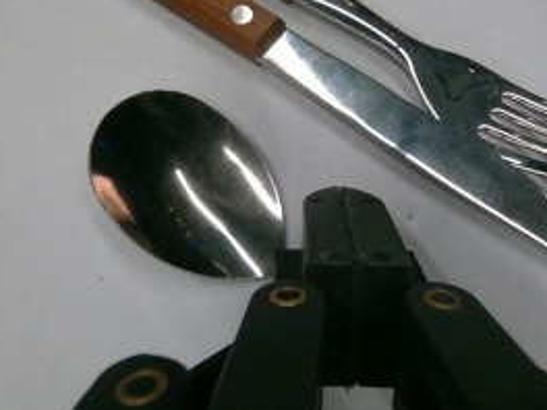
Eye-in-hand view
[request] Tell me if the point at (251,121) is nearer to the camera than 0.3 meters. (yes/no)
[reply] Yes
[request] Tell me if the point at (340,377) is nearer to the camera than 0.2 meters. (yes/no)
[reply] Yes
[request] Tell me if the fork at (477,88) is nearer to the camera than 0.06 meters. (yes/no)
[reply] No
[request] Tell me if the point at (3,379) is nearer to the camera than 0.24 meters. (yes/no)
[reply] Yes
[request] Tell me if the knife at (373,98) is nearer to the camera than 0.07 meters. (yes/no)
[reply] No
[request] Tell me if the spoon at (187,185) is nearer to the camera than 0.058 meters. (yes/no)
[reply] No
